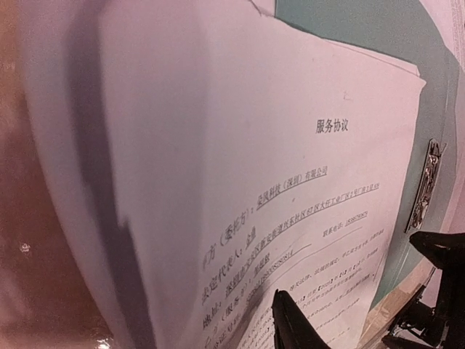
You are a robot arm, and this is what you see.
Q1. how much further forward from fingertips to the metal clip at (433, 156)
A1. approximately 12.9 cm

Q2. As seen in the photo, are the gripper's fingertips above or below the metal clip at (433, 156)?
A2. below

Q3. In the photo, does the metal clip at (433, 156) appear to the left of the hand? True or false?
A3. false

